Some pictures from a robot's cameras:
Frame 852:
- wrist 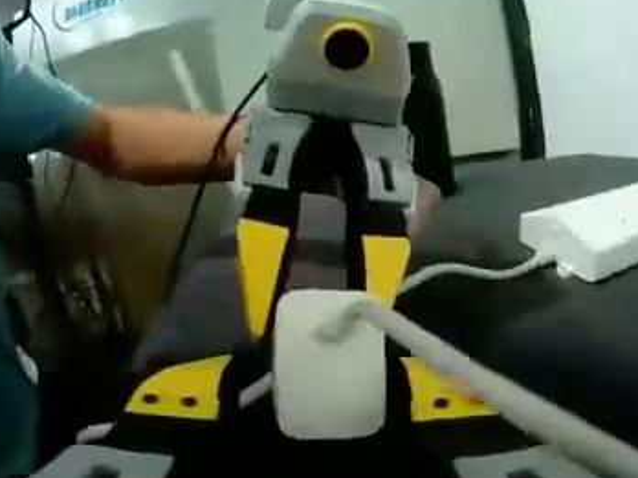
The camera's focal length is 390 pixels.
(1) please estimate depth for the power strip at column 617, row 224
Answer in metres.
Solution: 0.226 m
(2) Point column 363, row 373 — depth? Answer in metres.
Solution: 0.106 m
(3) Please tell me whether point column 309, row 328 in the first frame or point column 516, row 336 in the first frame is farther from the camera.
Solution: point column 516, row 336 in the first frame
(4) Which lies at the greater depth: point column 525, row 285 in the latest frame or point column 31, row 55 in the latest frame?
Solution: point column 31, row 55 in the latest frame
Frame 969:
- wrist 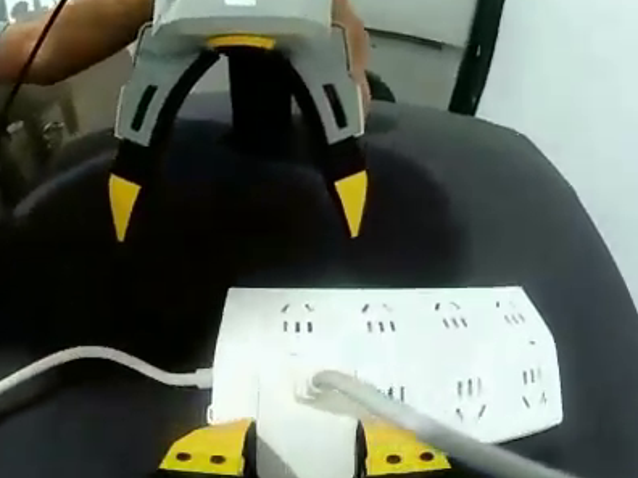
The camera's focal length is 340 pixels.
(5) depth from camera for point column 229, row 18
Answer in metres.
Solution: 0.088 m
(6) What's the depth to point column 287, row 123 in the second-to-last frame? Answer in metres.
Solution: 0.201 m
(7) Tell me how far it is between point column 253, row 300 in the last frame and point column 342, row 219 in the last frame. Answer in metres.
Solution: 0.076 m
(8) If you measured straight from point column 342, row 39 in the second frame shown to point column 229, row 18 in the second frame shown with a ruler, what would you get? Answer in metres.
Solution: 0.088 m
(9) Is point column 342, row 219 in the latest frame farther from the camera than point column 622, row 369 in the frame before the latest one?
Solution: yep
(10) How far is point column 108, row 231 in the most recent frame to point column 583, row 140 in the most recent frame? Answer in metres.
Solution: 0.555 m
